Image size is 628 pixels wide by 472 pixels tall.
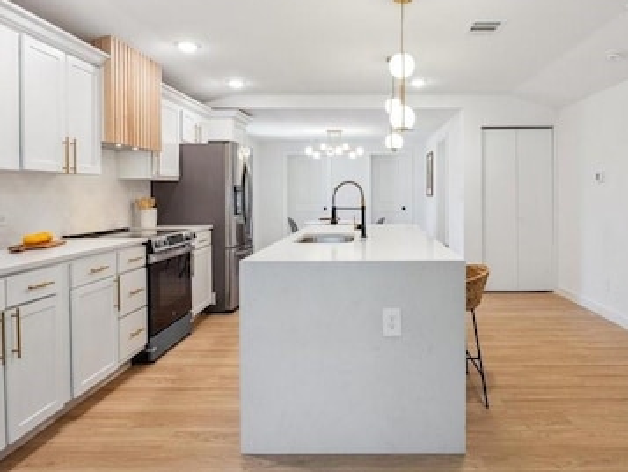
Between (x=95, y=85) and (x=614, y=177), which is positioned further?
(x=614, y=177)

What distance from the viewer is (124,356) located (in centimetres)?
363

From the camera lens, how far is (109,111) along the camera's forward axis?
3.93 m

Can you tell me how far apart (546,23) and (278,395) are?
120 inches

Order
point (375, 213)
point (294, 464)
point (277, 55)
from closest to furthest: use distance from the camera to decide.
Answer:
1. point (294, 464)
2. point (277, 55)
3. point (375, 213)

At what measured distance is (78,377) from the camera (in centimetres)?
306

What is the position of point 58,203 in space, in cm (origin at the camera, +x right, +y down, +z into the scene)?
(-181, -24, 387)

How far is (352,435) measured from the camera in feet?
8.11

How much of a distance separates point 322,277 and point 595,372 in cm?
229

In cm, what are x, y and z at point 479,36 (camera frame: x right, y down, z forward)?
(128, -153, 371)

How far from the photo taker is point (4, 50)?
287cm

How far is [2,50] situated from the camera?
2.85 meters

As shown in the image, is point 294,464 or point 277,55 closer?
point 294,464

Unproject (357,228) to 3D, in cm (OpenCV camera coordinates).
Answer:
(38, -7, 421)

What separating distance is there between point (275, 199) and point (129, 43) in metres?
6.78

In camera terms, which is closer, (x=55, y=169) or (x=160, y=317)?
(x=55, y=169)

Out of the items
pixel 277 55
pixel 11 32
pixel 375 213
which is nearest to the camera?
pixel 11 32

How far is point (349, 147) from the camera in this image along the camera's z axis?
33.0 ft

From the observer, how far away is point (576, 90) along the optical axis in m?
5.02

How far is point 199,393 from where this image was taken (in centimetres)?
338

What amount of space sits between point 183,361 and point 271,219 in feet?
22.8

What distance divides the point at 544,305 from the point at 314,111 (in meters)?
3.59

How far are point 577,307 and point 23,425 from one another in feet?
16.6
